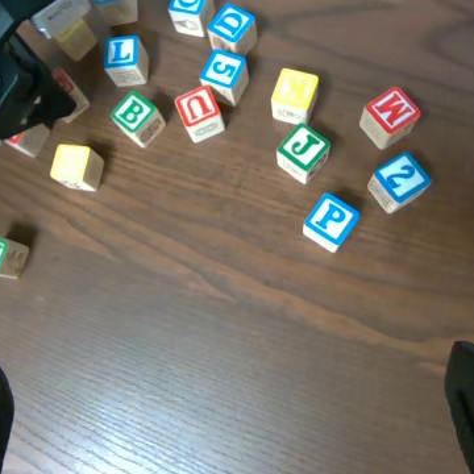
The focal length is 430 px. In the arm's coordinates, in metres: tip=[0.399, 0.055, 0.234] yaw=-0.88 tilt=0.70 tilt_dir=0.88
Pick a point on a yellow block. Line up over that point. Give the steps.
Yellow block: pixel (294, 94)
Where the gripper would land: (266, 361)
Offset right in the image ≈ 0.028 m
Offset up in the image ≈ 0.202 m
Image right, in the arm's axes = (cos(yaw), sin(yaw)) = (cos(-0.88), sin(-0.88)) = (0.637, -0.771)
Image up, in the arm's axes = (-sin(yaw), cos(yaw)) = (0.771, 0.637)
Move = offset right × image right + offset up × image up = 0.028 × (0.637, -0.771) + 0.202 × (0.771, 0.637) = (0.174, 0.107) m
Target = tip + move = (0.399, 0.055) + (0.174, 0.107) = (0.573, 0.162) m
Length of the move = √(0.174² + 0.107²) = 0.204 m
Lined up before moving (within 0.02 m)? 0.204 ≥ 0.02, so no
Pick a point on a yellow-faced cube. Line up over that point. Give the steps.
Yellow-faced cube: pixel (78, 163)
Where the gripper would land: (266, 361)
Offset right in the image ≈ -0.150 m
Offset up in the image ≈ 0.155 m
Image right, in the arm's axes = (cos(yaw), sin(yaw)) = (cos(-0.88), sin(-0.88)) = (0.637, -0.771)
Image up, in the arm's axes = (-sin(yaw), cos(yaw)) = (0.771, 0.637)
Move = offset right × image right + offset up × image up = -0.150 × (0.637, -0.771) + 0.155 × (0.771, 0.637) = (0.024, 0.214) m
Target = tip + move = (0.399, 0.055) + (0.024, 0.214) = (0.423, 0.269) m
Length of the move = √(0.024² + 0.214²) = 0.215 m
Lined up before moving (within 0.02 m)? 0.215 ≥ 0.02, so no
